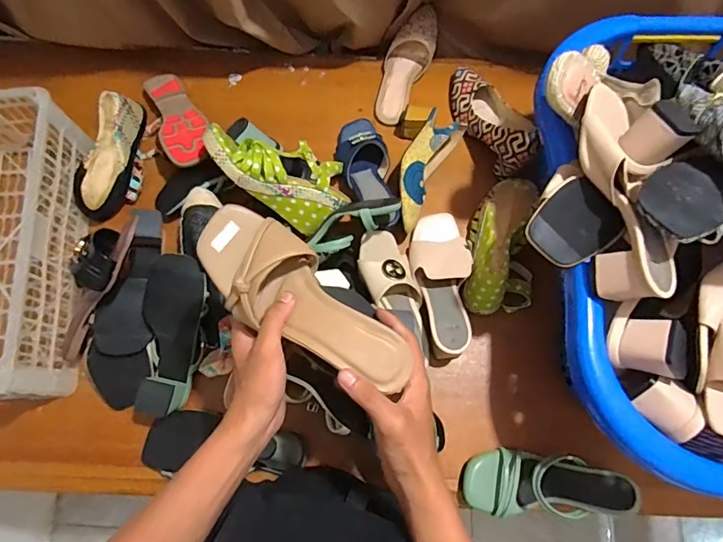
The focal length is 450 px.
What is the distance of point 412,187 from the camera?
2.311 ft

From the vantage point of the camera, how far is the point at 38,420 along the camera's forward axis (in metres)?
0.65

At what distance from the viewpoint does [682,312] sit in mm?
509

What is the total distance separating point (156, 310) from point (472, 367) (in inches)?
18.97

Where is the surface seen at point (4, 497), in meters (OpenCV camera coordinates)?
(-0.866, 0.548, 1.085)

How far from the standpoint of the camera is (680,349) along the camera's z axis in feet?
1.49

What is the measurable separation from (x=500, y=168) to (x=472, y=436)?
439mm

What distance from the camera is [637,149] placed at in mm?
474

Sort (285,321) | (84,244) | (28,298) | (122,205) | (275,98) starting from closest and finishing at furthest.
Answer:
(285,321) → (84,244) → (28,298) → (122,205) → (275,98)

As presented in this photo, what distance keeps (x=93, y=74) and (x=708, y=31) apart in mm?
1041

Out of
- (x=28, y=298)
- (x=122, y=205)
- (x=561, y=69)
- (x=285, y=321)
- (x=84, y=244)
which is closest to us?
(x=285, y=321)

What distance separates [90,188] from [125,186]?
0.05 metres

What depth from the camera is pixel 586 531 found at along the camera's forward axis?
125.7cm

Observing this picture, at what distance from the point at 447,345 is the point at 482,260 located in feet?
0.45

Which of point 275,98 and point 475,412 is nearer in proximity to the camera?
point 475,412

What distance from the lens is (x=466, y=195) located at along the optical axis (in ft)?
2.59

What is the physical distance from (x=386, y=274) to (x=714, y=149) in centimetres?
40.7

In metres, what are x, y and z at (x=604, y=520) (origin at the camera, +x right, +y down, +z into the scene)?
(0.697, 0.714, 1.284)

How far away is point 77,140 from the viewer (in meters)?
0.74

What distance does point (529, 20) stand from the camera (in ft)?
2.50

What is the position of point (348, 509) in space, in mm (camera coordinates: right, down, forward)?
(-13, 231, 434)

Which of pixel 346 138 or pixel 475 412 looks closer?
pixel 475 412

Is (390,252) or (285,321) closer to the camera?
(285,321)
